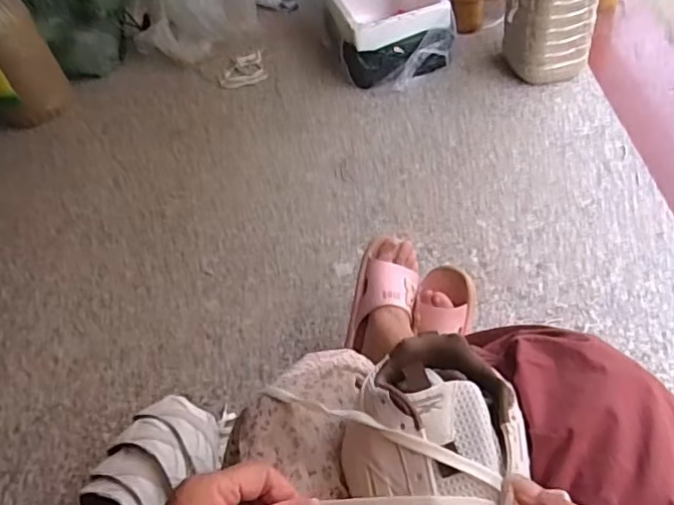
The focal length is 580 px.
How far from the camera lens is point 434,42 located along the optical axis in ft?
4.60

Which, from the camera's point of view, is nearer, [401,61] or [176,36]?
[401,61]

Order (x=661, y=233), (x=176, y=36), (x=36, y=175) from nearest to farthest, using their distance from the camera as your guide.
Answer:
(x=661, y=233) → (x=36, y=175) → (x=176, y=36)

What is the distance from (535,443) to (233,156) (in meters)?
1.09

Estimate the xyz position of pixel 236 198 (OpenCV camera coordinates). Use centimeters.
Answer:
(-21.2, -11.3, 125.0)

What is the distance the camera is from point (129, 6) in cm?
166.9

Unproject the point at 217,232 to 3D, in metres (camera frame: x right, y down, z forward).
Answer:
(-0.241, -0.039, 1.197)

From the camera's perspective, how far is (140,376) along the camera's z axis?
38.96 inches

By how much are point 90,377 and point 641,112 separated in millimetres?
1266

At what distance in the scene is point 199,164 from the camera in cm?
135.1

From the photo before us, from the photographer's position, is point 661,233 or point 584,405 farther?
point 661,233

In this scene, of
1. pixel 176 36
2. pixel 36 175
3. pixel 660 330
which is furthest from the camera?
pixel 176 36

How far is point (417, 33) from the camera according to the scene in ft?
4.56

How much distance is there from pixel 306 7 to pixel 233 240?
0.82 metres

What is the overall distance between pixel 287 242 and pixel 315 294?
0.15 meters

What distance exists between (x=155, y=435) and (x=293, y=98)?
37.30 inches

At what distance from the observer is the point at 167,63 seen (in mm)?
1651

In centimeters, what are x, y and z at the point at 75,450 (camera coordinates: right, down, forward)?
(-39.9, 30.5, 91.7)

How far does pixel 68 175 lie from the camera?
4.511ft

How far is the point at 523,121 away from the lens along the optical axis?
129.0 cm

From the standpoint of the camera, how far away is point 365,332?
31.47 inches

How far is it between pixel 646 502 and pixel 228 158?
1150 mm

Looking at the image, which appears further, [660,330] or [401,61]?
[401,61]
